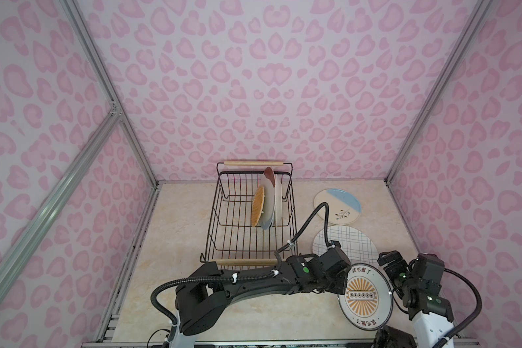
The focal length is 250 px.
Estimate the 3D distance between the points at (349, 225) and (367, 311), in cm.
37.1
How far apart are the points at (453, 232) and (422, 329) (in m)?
0.531
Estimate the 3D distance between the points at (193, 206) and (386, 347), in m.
0.877
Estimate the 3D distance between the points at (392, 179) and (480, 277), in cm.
57.9
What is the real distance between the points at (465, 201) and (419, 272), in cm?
39.9
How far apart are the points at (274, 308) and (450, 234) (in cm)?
69.1
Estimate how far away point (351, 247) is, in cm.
98.7
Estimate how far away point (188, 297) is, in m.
0.486
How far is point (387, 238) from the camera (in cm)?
102.3
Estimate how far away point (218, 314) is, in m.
0.464
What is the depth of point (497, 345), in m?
0.724
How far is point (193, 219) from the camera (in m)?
1.090
